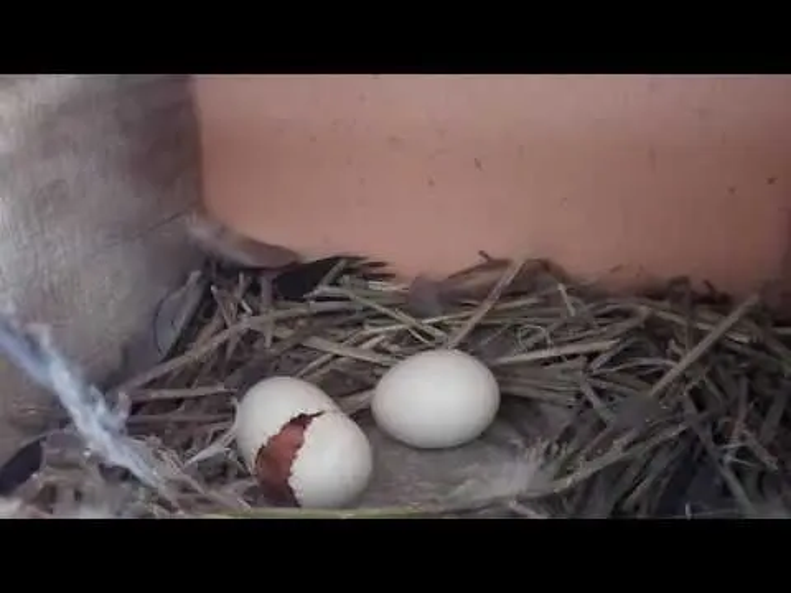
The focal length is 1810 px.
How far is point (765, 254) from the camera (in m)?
0.599
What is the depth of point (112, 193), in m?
0.548
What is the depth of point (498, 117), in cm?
59.4
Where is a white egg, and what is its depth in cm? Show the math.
Position in the image: (302, 443)
Edges: (244, 396), (361, 493)
Size in pixels = √((361 − 244)² + (493 − 396)²) = 152 px
True size ≈ 4.1 cm
Distance from the camera = focal length × true size ÷ size in pixels = 1810 × 4.1 ÷ 152 = 48.8 cm
